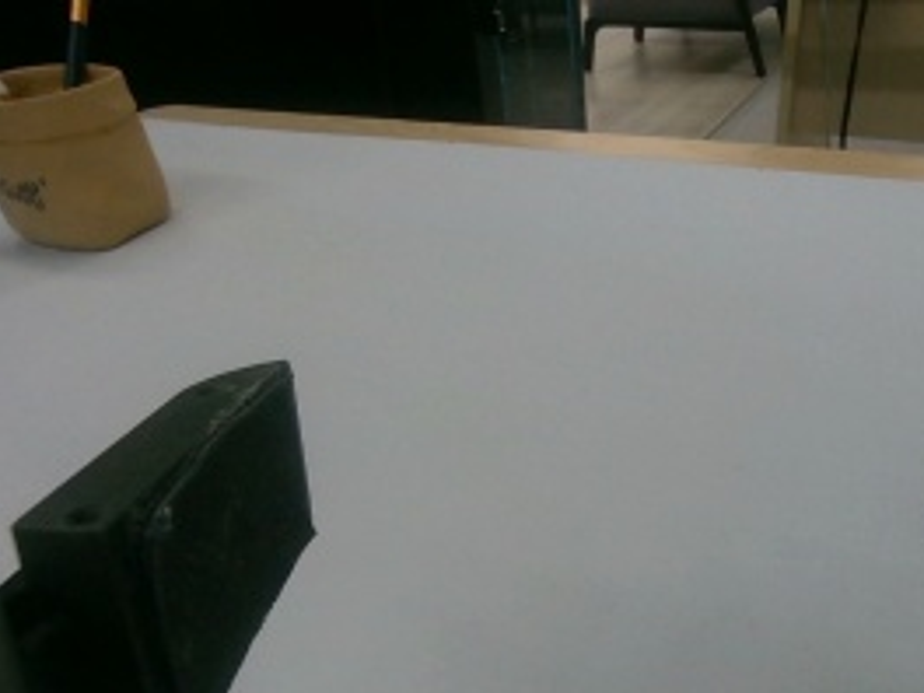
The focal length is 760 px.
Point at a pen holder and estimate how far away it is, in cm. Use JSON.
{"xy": [71, 173], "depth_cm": 37.0}
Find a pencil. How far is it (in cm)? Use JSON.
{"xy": [71, 71], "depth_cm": 38.9}
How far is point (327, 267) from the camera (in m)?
0.361
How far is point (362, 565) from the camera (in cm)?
20.9
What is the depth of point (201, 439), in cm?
7.7
